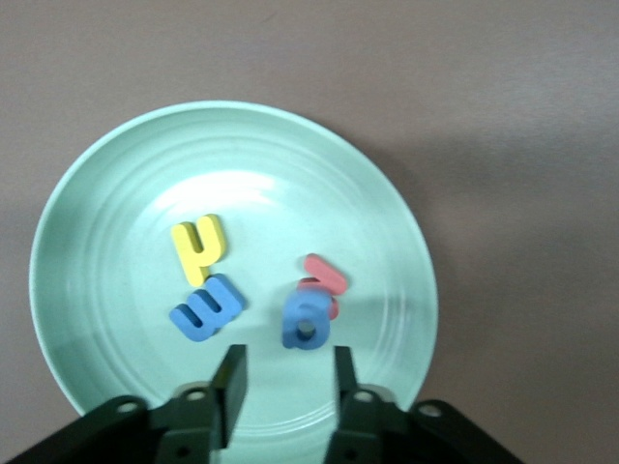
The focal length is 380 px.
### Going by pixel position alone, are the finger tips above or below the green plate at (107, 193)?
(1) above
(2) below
(2)

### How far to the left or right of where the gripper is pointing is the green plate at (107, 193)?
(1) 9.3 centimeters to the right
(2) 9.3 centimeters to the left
(2)

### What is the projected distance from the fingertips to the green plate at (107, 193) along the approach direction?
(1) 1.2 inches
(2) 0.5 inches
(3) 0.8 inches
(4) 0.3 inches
(1)

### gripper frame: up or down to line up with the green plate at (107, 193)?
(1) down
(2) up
(2)

